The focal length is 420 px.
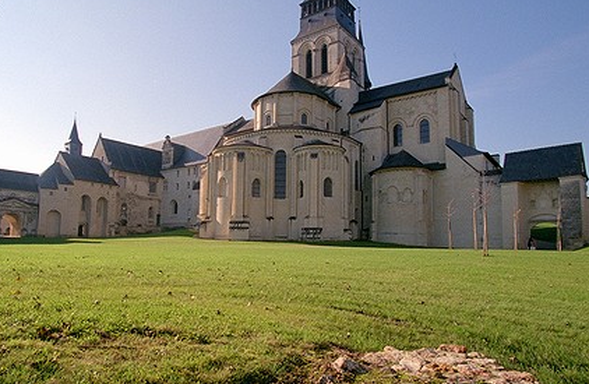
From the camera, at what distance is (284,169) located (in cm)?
4055

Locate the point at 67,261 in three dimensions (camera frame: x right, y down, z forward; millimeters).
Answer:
(-7423, 2277, 12970)

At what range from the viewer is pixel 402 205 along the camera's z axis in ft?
134

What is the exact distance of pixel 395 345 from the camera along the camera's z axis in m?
6.03

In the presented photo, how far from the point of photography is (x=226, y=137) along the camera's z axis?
44.2 metres

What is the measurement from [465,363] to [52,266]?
1110cm

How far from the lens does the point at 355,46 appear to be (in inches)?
2173

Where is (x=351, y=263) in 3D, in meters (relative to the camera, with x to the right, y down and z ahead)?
(2.21, 2.85, 16.84)

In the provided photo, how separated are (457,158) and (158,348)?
40439mm

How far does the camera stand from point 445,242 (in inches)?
1625

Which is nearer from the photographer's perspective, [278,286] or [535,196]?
[278,286]

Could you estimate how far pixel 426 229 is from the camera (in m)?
40.6

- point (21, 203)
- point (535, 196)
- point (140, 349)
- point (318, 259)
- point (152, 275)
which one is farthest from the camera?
point (21, 203)

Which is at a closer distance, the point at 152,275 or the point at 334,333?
the point at 334,333

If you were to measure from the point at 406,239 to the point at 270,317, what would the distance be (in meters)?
35.6

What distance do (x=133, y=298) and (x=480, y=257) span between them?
18.6 m

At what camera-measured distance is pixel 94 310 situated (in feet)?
19.0

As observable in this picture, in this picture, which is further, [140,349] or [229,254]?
[229,254]

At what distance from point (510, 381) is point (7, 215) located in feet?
187

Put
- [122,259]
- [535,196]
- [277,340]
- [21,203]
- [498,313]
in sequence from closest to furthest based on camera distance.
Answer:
[277,340]
[498,313]
[122,259]
[535,196]
[21,203]

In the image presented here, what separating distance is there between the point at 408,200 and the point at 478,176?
20.6ft

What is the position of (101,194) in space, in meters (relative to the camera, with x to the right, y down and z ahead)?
(-25.07, 0.35, 52.23)

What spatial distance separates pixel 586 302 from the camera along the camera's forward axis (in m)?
10.0
